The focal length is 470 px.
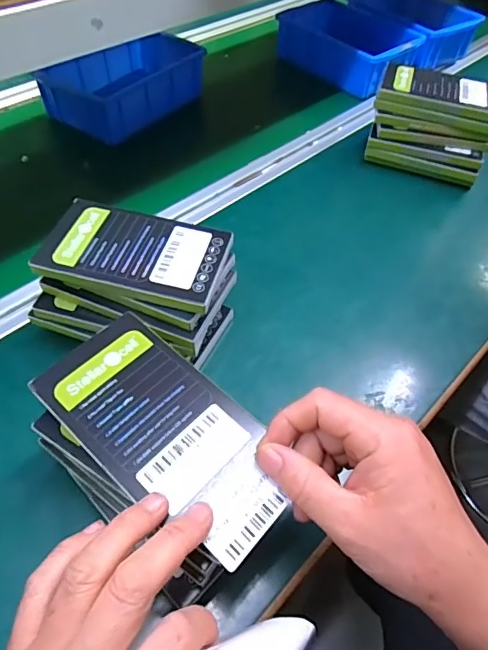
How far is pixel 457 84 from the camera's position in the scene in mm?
544

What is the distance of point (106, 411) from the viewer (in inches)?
10.77

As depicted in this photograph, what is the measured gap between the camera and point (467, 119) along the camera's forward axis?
0.526 metres

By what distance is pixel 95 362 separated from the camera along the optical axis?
0.291 metres

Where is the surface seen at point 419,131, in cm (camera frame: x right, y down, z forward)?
(20.6, -22.6, 54.9)

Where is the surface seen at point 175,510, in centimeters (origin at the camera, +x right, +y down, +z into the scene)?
(-3.5, 9.5, 24.2)

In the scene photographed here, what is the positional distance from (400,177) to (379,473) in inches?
18.06

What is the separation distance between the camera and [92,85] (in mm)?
644

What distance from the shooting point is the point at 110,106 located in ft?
1.790

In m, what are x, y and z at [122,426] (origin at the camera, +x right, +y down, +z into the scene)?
(-0.069, 0.058, 0.269)

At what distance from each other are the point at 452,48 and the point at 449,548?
78.8 centimetres

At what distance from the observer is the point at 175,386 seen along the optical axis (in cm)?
28.5

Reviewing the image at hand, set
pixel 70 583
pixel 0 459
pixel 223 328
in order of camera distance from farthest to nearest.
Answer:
pixel 223 328 → pixel 0 459 → pixel 70 583

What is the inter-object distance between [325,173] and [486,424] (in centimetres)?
41.6

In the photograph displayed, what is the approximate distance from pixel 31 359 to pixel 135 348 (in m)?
0.136

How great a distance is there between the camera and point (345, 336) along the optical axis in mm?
431

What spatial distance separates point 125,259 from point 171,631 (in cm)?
23.9

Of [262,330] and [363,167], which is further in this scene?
[363,167]

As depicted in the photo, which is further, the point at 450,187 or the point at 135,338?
the point at 450,187

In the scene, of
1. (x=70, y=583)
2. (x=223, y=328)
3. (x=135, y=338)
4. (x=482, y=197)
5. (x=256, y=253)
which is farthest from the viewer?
(x=482, y=197)

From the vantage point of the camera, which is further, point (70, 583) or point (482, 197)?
point (482, 197)

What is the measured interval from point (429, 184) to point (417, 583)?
19.39 inches

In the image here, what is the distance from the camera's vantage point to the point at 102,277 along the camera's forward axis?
33.6cm
